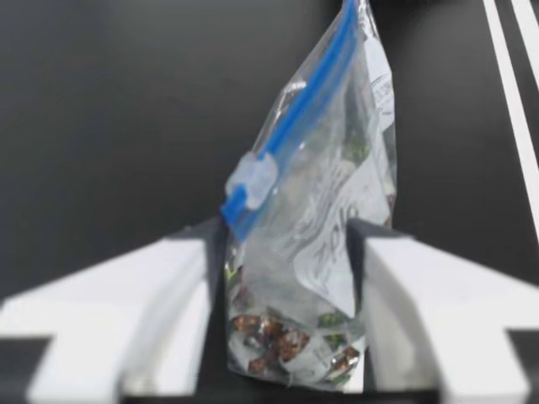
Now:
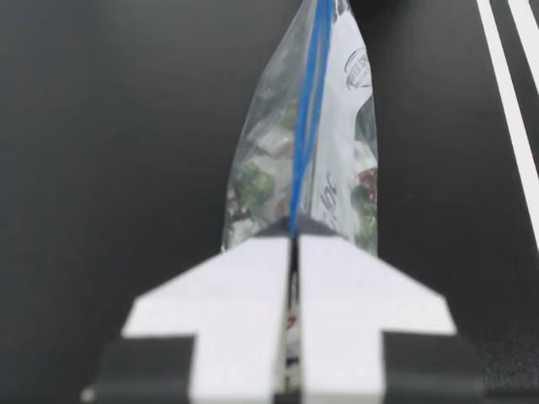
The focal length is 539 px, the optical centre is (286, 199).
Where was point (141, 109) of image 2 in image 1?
[146, 121]
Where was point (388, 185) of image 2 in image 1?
[397, 214]
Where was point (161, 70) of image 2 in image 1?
[169, 81]
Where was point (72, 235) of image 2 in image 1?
[68, 247]
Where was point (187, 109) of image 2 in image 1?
[194, 124]
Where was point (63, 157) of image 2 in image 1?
[63, 165]
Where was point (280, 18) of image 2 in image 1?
[292, 37]
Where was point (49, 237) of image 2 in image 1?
[44, 248]
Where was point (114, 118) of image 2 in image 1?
[119, 128]
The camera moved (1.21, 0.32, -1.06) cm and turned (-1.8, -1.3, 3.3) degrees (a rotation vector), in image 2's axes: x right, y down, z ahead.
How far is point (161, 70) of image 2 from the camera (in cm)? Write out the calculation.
Same point in image 1: (169, 81)
Lens distortion: small
With the camera's turn undone = (169, 81) rotated by (1.8, 1.3, -3.3) degrees = (174, 70)
Parallax in x = 174 - 161 = 13 px
Pixels from centre = 174 - 286 = -112 px
Depth = (focal length * move right - pixels from centre * move ahead) / parallax = (539 * 1.21 - (-112) * (-1.06)) / 13 = (652.19 - 118.72) / 13 = 533.47 / 13 = 41.0 cm
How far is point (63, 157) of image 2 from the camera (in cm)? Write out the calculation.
Same point in image 1: (63, 165)
Lens distortion: small
With the camera's turn undone = (63, 165) rotated by (1.8, 1.3, -3.3) degrees = (75, 161)
Parallax in x = 75 - 63 = 12 px
Pixels from centre = 75 - 286 = -211 px
Depth = (focal length * move right - pixels from centre * move ahead) / parallax = (539 * 1.21 - (-211) * (-1.06)) / 12 = (652.19 - 223.66) / 12 = 428.53 / 12 = 35.7 cm
